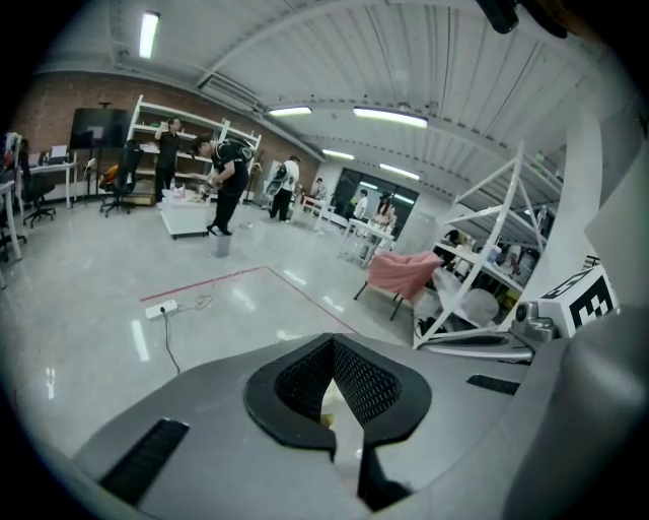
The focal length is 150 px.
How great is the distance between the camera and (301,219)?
4.557 m

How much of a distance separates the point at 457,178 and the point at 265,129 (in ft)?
17.333

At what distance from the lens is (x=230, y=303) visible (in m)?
1.031

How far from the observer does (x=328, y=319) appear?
50.74 inches

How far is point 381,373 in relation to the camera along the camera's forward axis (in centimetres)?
6.4

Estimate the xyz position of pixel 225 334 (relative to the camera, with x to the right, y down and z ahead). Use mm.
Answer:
(-642, 463, 803)

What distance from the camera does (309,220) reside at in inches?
189.24

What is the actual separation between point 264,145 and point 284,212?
225.5 centimetres

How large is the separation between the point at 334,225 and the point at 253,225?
3352mm

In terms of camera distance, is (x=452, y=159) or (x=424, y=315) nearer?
(x=424, y=315)

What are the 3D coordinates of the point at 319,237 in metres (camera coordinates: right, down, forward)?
(-0.195, -0.549, 3.547)

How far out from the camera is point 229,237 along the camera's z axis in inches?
56.37

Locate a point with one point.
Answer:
[334, 340]

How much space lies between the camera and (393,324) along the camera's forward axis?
1.540 meters

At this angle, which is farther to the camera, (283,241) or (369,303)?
(283,241)

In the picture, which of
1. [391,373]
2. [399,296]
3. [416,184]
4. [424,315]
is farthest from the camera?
[416,184]

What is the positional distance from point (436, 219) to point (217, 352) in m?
5.896

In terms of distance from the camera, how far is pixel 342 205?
5666 millimetres
